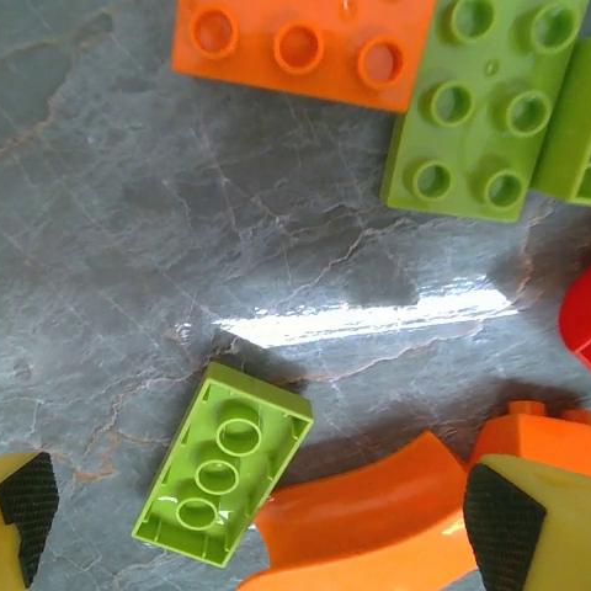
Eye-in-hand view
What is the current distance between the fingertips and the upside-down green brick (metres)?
Roughly 0.048 metres.

